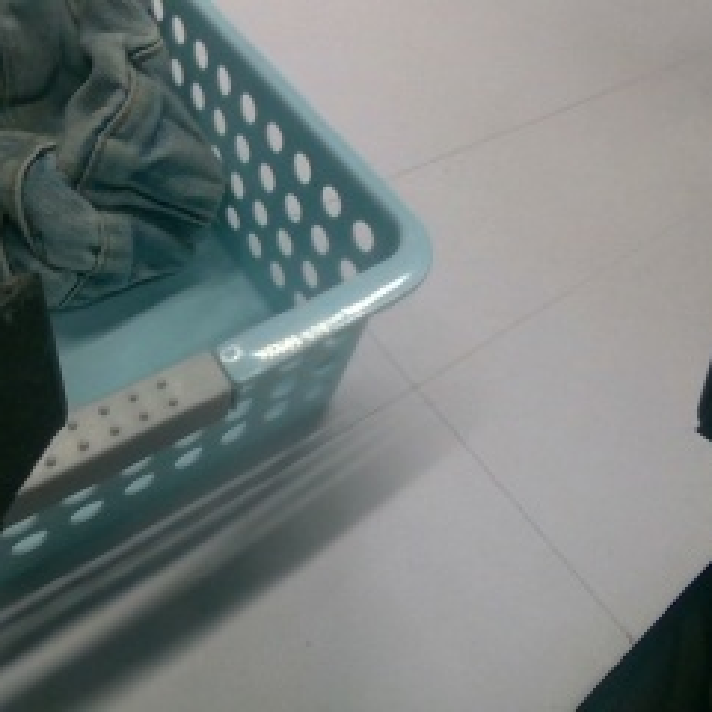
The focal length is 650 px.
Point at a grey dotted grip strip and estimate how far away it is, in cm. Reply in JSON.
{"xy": [129, 431], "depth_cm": 11.9}
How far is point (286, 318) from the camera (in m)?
0.139
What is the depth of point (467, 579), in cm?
19.9
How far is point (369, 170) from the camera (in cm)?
17.2
